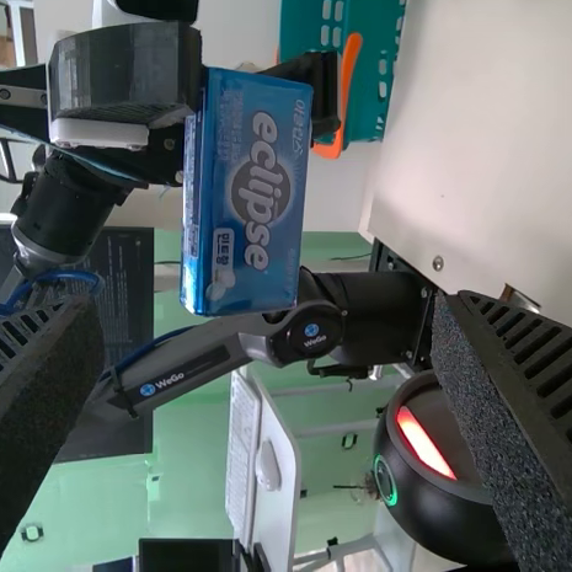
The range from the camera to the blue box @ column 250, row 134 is 5.9 inches.
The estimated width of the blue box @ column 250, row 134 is 1.5 inches.
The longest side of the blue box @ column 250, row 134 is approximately 2.9 inches.
